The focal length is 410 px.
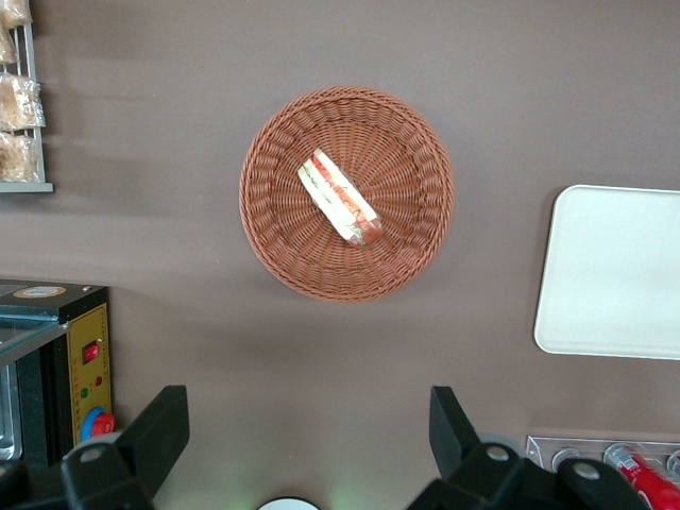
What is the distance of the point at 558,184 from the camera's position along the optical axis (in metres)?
0.613

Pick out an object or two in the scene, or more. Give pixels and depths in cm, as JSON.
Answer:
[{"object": "round reddish-brown basket", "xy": [275, 244], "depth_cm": 60.0}, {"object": "sandwich", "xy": [337, 199], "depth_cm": 52.2}, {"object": "cream tray", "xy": [610, 271], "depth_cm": 63.7}]

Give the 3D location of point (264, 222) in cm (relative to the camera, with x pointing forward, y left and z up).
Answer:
(59.1, 11.3, 5.4)

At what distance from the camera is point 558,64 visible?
1.905 feet

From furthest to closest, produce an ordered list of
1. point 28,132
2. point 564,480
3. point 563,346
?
1. point 563,346
2. point 28,132
3. point 564,480

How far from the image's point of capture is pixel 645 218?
62.1 centimetres

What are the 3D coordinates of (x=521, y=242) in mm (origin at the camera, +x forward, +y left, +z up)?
(630, -273, 27)

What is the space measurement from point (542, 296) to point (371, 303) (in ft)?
0.882

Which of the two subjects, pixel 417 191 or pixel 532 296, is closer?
pixel 417 191

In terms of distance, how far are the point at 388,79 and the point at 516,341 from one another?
1.478ft

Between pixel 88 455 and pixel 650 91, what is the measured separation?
0.758m

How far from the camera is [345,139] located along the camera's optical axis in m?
0.590

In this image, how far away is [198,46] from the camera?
22.70 inches

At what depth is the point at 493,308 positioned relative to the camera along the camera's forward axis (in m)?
0.650

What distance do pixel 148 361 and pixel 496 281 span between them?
0.572 meters

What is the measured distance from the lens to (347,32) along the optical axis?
573mm

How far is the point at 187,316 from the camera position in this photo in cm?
65.2

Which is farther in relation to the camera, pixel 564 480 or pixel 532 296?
pixel 532 296
